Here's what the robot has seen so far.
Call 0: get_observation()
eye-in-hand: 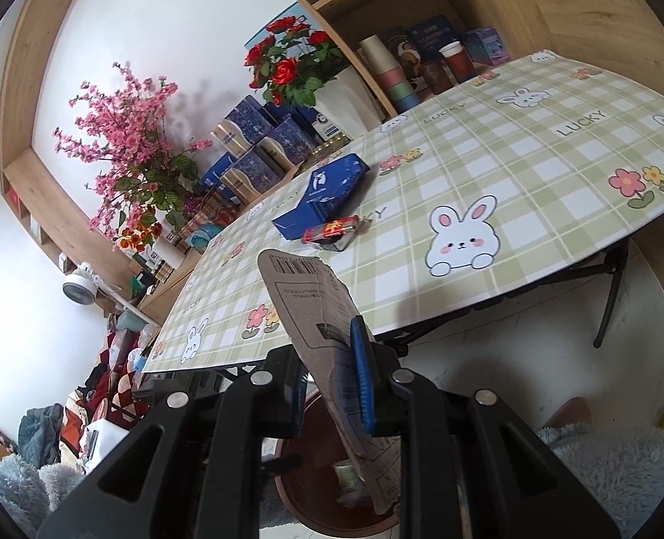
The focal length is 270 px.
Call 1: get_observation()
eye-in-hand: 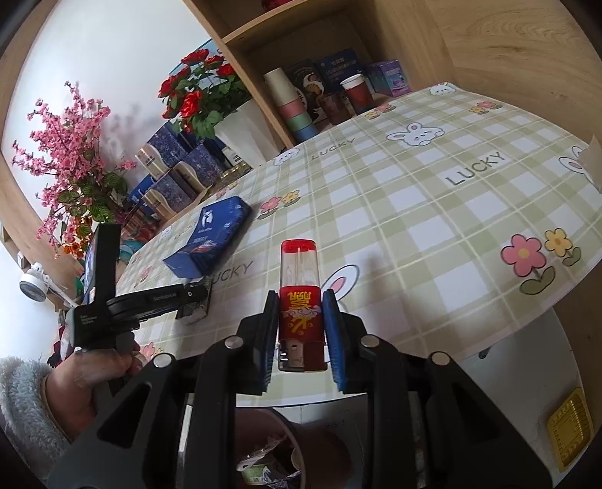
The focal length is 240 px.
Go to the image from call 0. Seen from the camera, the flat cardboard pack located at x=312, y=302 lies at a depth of 11cm.
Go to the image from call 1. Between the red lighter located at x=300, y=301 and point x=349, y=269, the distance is 11cm.
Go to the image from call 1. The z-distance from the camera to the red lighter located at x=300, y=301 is 11cm.
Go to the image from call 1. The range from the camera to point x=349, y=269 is 21cm.
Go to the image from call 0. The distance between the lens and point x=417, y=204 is 30cm.
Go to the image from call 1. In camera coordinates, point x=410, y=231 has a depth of 20cm.
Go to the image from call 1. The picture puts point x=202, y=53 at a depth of 44cm.
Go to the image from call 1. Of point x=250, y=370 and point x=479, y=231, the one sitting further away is point x=479, y=231.
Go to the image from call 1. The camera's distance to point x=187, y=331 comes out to 27cm.
